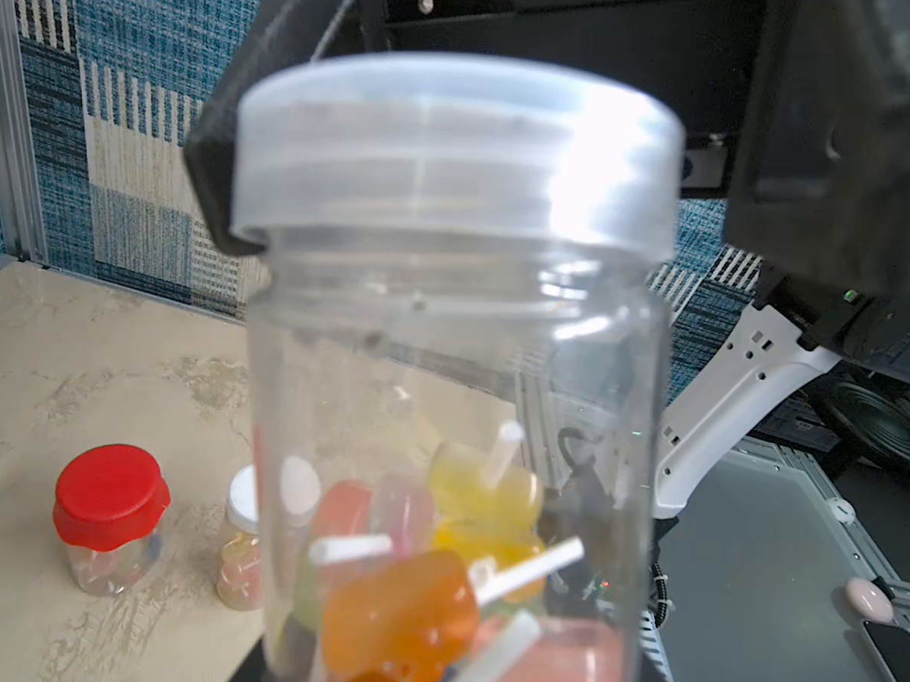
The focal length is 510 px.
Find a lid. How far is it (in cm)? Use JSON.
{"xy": [110, 507], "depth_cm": 35.7}
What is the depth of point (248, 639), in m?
0.416
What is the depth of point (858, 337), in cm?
36.4
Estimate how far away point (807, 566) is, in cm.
69.7
